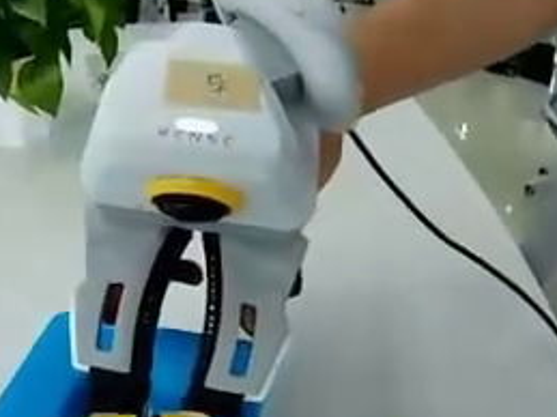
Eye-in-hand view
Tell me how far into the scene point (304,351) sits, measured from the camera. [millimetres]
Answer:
293 mm.
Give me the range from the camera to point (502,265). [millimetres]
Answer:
386 mm.
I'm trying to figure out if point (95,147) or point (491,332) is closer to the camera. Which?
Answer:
Point (95,147).
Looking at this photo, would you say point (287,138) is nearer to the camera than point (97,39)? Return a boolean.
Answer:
True
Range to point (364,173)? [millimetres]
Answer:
529 mm.
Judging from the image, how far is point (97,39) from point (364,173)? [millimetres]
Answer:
367 mm.
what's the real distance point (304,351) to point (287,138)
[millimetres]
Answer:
208 mm.
